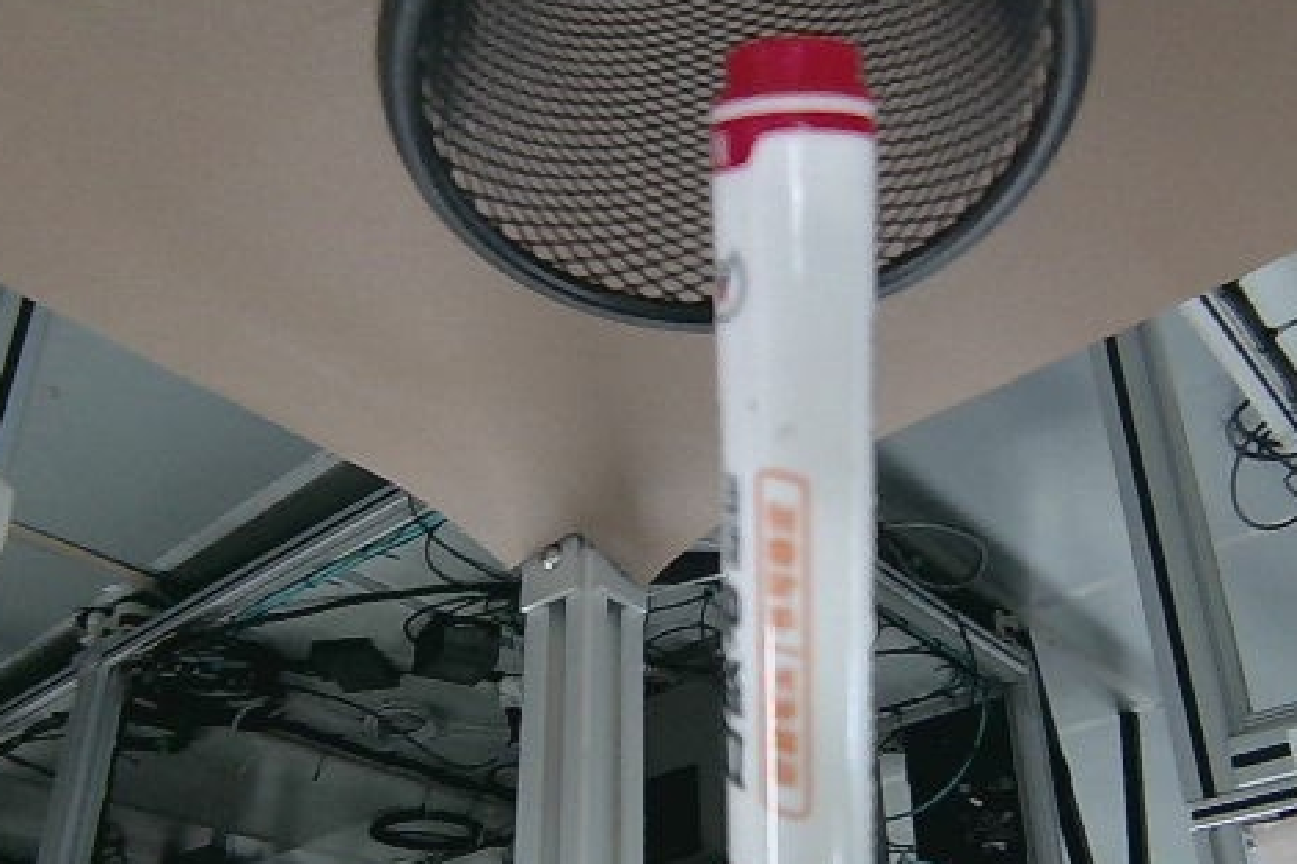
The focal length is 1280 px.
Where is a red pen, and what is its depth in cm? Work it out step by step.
Pixel: (793, 614)
Endpoints: (727, 639), (873, 639)
Span in pixels = 873 - 727 = 146 px
Physical span ≈ 1.3 cm
Distance = focal length · physical span / span in pixels = 1280 · 1.3 / 146 = 11.4 cm
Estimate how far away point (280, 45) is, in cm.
26.9
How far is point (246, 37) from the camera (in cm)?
26.7
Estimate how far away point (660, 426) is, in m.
0.387
